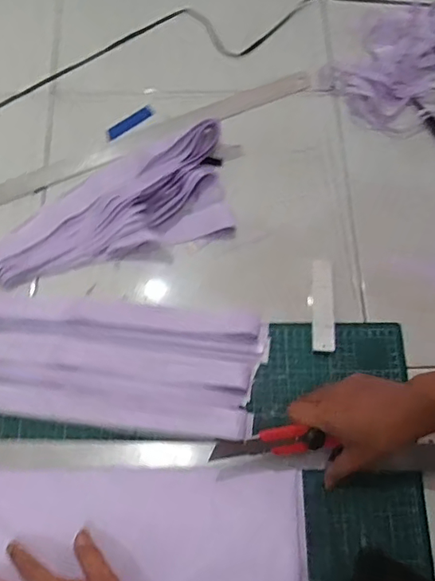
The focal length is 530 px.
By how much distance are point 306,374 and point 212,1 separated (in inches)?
35.17

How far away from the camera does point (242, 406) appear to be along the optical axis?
1.932ft

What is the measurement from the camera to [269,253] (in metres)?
0.664

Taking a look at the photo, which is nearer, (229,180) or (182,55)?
(229,180)

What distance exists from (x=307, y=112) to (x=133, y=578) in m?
0.616

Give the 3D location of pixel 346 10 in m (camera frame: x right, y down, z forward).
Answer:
(0.192, -0.418, 0.799)

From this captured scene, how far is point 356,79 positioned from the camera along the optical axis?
749 mm

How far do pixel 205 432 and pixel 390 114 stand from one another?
50.2 cm

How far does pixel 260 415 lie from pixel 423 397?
0.187 meters

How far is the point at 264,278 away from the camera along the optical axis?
0.648 metres

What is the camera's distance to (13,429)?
1.908 ft

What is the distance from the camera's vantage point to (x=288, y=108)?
74.3 cm

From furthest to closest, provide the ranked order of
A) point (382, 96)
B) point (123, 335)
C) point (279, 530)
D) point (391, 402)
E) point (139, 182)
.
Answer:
point (382, 96) > point (139, 182) > point (123, 335) > point (279, 530) > point (391, 402)

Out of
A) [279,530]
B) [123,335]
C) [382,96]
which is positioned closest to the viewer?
[279,530]

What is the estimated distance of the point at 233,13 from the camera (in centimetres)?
113.5

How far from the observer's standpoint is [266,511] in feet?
1.833

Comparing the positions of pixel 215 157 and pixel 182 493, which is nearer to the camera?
pixel 182 493

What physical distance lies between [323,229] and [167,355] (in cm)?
26.1

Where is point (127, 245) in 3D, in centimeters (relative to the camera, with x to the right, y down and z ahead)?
(-11.2, -5.6, 65.2)

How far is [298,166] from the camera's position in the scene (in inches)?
27.84

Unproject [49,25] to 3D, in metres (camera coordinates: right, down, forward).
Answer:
(-0.254, -0.400, 0.801)

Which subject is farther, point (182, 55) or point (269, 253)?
point (182, 55)

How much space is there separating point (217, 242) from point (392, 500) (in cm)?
35.5
